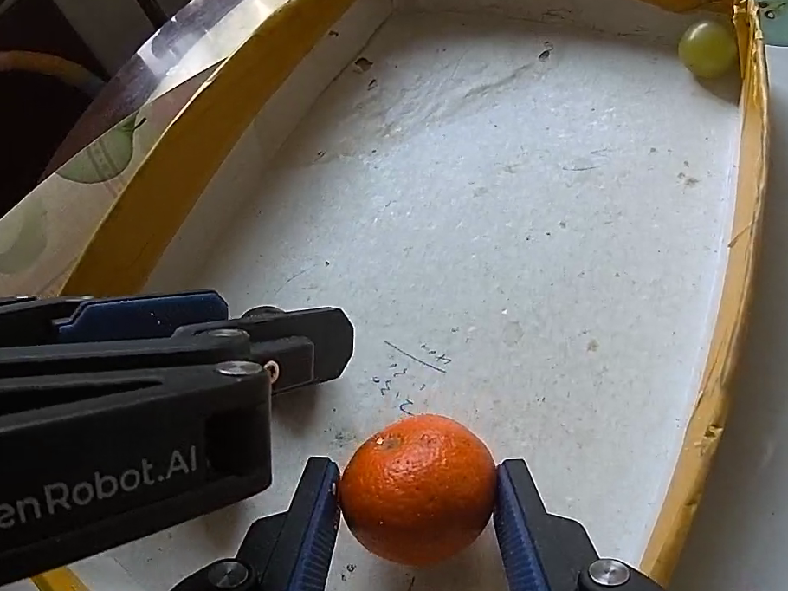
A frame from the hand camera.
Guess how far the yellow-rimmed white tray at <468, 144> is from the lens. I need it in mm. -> approximately 194 millimetres
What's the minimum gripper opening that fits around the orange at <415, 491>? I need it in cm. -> approximately 3.4 centimetres
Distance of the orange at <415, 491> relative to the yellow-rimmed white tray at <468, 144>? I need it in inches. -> approximately 5.5 inches
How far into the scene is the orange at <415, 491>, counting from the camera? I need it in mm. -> approximately 103 millimetres
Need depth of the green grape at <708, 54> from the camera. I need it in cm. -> approximately 16.6 centimetres
